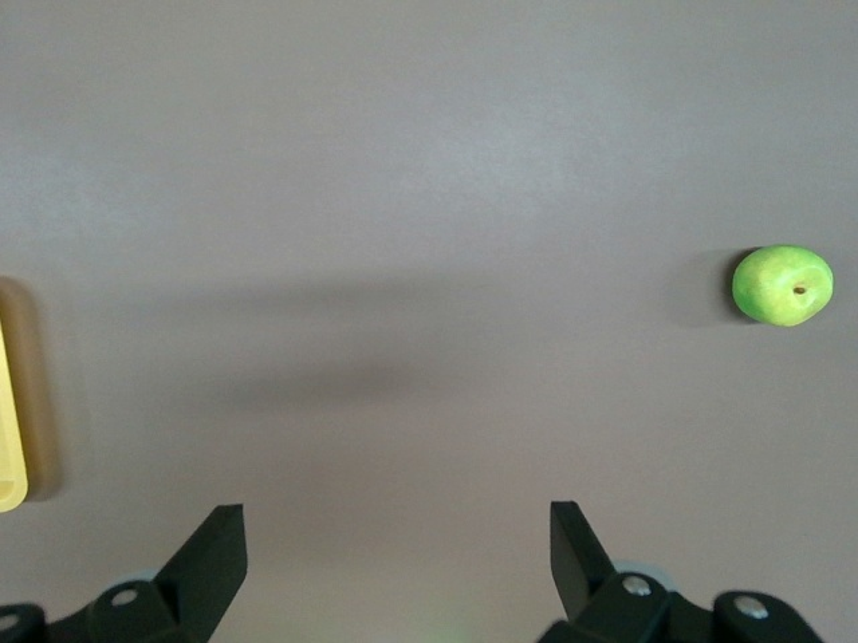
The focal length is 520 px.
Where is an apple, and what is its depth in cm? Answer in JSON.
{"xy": [782, 281], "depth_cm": 49.2}
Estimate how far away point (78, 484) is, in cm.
60.0
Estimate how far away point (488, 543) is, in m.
0.62
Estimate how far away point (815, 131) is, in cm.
52.5
